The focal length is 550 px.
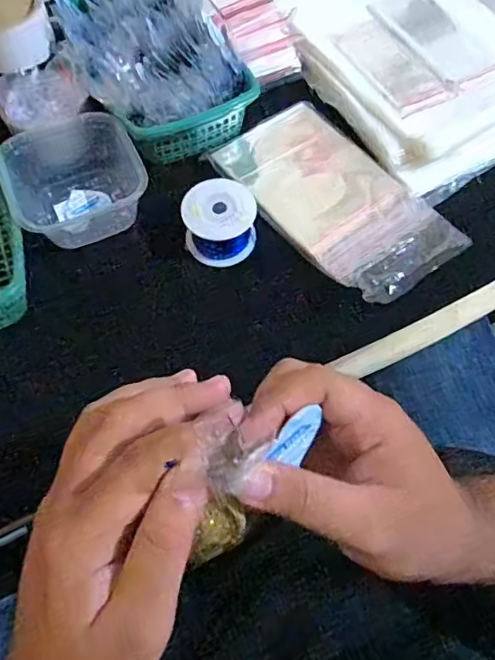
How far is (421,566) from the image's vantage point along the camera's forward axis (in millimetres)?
252

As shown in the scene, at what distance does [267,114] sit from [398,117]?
163 millimetres

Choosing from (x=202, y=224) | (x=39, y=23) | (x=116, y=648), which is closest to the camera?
(x=116, y=648)

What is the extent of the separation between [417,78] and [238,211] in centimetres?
28.0

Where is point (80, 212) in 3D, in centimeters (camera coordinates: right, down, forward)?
(-16.4, -11.8, 54.1)

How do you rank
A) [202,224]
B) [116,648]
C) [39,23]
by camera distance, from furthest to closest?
1. [39,23]
2. [202,224]
3. [116,648]

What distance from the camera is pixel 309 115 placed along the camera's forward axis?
59.8 centimetres

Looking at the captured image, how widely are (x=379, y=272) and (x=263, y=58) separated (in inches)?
12.01

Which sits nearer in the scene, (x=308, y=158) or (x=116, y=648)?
(x=116, y=648)

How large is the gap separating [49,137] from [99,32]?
12.0 cm

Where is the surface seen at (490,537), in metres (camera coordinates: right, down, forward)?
(0.120, 0.100, 0.275)

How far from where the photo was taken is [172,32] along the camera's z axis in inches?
20.54

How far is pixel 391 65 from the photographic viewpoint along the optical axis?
1.906 feet

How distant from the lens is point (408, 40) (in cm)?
59.8

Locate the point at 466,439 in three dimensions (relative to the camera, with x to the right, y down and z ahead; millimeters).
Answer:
(210, 103, 526)

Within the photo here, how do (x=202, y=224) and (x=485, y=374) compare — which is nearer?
(x=202, y=224)

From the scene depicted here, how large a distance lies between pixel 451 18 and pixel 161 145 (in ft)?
1.315

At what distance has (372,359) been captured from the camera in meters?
0.545

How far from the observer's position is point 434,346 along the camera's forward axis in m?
0.546

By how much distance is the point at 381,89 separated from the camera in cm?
56.9

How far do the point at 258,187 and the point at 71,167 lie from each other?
8.30 inches

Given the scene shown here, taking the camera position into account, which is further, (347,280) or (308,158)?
(308,158)

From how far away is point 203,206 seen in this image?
49.4cm
